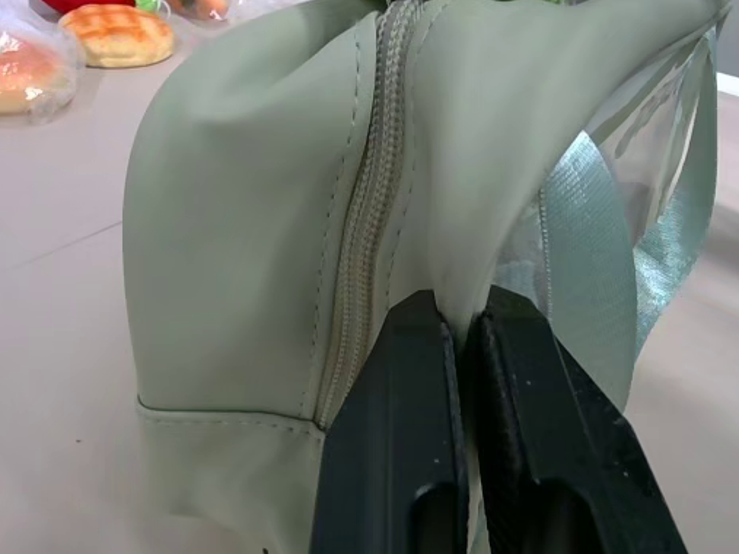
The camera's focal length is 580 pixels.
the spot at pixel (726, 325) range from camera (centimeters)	29
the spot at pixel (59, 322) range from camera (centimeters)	25
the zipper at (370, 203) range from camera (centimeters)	11
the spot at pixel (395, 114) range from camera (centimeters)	10
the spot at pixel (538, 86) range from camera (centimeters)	10
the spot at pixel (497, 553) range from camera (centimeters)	7
